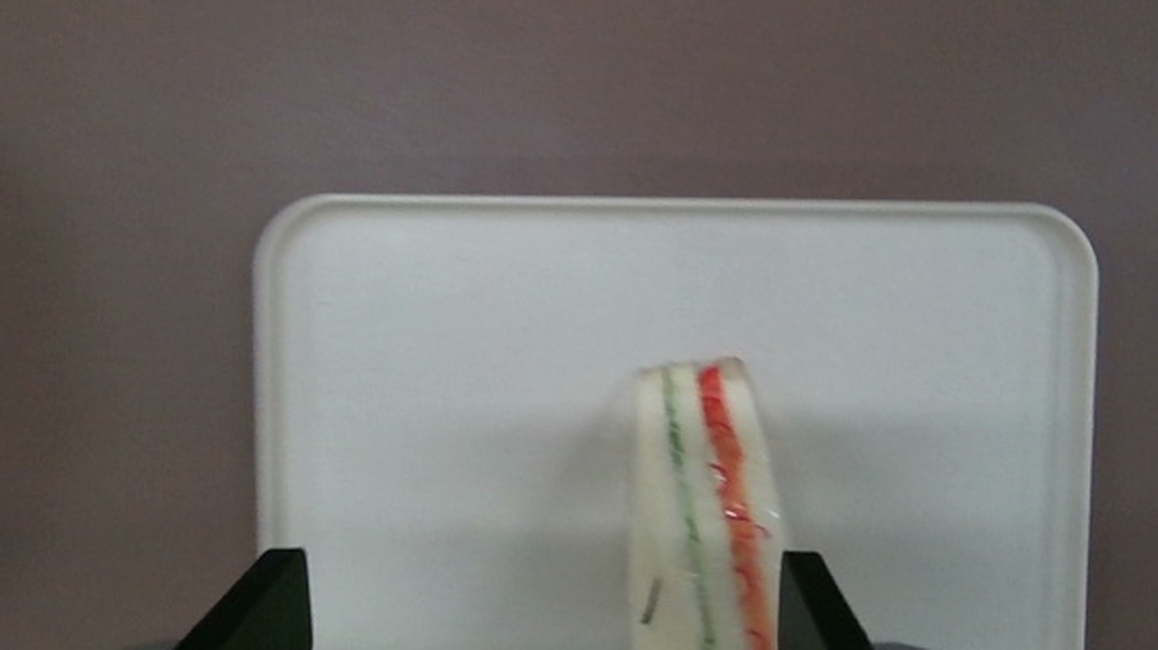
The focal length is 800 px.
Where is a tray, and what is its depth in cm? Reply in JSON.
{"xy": [455, 342], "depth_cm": 35.9}
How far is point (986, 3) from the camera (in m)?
0.366
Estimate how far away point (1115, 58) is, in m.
0.370
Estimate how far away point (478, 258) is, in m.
0.358
